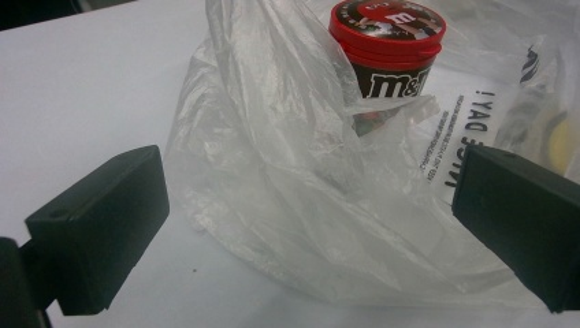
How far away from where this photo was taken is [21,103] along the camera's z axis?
0.223 metres

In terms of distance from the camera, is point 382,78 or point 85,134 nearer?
point 382,78

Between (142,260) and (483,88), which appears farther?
(483,88)

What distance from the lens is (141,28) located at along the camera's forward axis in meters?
0.325

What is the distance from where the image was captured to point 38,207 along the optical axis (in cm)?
16.0

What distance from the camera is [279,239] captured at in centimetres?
15.0

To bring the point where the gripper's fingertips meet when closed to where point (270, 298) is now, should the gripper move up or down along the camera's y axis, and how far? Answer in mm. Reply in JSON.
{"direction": "down", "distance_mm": 65}

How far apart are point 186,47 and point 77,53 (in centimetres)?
10.1

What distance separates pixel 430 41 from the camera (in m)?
0.152

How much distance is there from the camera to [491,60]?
26.9cm

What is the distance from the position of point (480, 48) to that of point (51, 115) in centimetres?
37.0

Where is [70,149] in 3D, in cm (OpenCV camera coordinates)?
(-14.3, -0.9, 19.2)

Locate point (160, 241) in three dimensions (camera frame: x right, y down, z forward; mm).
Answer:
(-66, 39, 151)

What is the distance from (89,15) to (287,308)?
0.395 meters

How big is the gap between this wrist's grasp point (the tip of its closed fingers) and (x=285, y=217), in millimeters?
58

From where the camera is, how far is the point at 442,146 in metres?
0.202

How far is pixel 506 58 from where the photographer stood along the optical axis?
267mm

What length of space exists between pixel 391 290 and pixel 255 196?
83 millimetres

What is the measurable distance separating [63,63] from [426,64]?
30.1cm

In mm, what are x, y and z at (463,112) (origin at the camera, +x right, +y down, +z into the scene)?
(134, -40, 229)

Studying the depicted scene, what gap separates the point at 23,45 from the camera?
28.7 centimetres

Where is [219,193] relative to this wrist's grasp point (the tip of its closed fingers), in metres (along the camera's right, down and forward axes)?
(-0.044, 0.021, 0.058)

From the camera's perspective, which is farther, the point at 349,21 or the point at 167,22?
the point at 167,22

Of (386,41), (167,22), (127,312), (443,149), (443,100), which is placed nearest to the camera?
(127,312)

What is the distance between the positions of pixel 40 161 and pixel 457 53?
34.2cm

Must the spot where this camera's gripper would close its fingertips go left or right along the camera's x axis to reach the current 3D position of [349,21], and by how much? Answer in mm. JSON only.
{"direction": "right", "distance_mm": 27}

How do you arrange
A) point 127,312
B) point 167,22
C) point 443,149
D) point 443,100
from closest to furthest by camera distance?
point 127,312 < point 443,149 < point 443,100 < point 167,22
